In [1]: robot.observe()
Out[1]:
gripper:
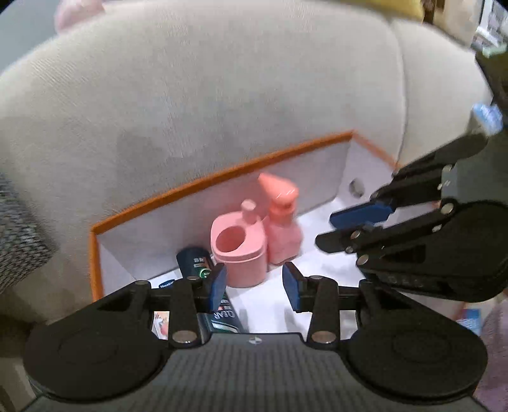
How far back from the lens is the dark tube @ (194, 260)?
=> 23.9 cm or so.
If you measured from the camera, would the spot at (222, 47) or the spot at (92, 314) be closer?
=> The nearer one is the spot at (92, 314).
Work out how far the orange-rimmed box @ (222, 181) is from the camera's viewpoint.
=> About 21.1 cm.
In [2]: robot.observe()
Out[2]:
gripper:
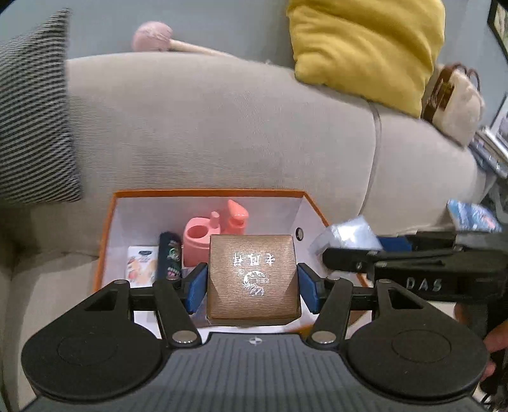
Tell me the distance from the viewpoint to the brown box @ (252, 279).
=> Roughly 12.9 cm.
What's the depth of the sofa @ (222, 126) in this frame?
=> I'd say 30.1 cm.
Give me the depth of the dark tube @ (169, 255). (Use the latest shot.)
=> It's 31.3 cm away.
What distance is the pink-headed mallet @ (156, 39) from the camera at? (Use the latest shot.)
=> About 29.3 cm.
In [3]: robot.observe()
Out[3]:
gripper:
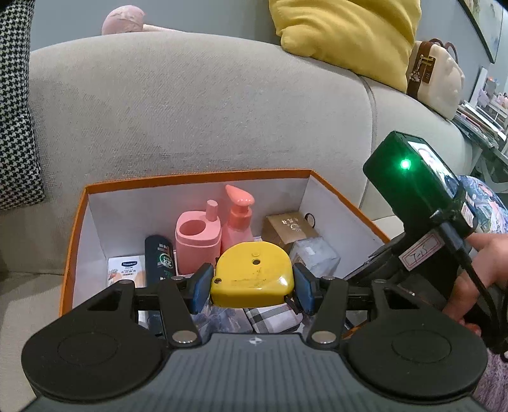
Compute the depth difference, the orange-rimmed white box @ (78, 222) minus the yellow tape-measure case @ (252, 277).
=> About 3.9 cm further away.
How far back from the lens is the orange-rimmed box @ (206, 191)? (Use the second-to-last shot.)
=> 31.1 cm, roughly.
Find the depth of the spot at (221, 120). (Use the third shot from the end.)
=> That's 20.3 cm.
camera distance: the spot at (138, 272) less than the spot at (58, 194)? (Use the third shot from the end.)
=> no
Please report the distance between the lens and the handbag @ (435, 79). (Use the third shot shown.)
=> Approximately 44.9 cm.
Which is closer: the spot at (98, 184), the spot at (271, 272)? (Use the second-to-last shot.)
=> The spot at (271, 272), by the look of it.
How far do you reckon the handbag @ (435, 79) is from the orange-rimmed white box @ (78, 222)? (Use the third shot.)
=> Just about 83.3 cm.
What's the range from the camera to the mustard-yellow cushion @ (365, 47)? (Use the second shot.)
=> Roughly 30.8 cm.
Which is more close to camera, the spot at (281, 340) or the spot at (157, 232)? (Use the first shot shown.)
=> The spot at (281, 340) sits closer.
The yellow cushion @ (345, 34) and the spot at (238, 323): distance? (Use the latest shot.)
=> Just about 44.3 cm.
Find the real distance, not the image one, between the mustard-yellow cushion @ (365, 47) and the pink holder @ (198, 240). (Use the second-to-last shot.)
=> Around 42.3 cm, point to point.
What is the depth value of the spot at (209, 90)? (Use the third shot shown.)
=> Estimated at 24.0 cm.
